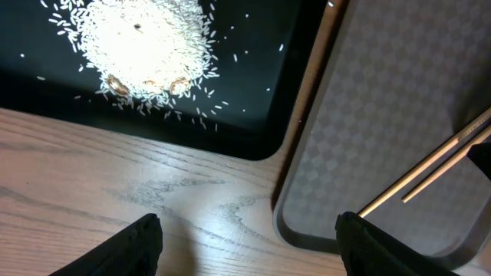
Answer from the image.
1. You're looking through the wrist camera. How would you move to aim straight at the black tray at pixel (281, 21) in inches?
1.3 right and 2.7 up
